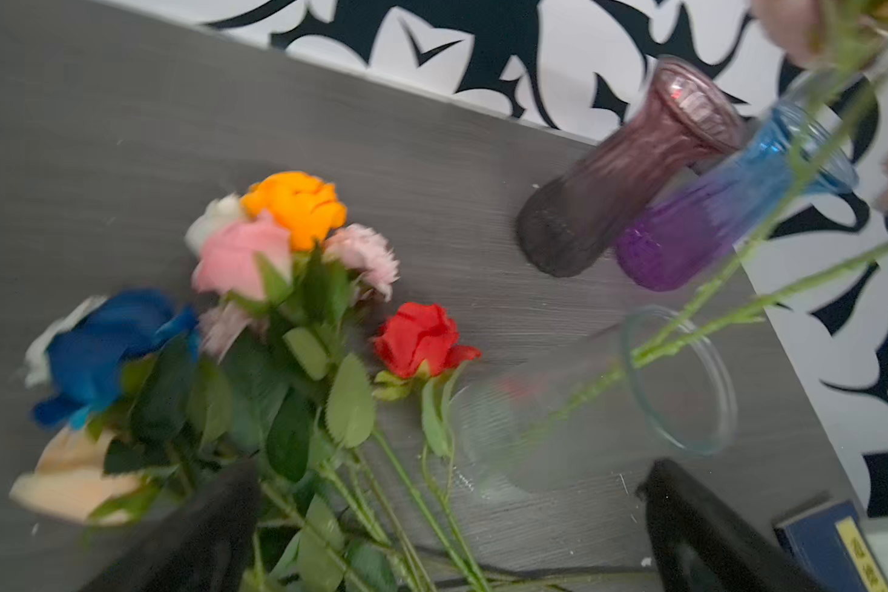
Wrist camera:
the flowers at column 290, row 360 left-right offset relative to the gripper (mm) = left: 99
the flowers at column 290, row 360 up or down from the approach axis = down
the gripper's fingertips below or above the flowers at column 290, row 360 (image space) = below
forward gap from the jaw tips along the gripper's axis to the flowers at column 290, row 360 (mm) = 148
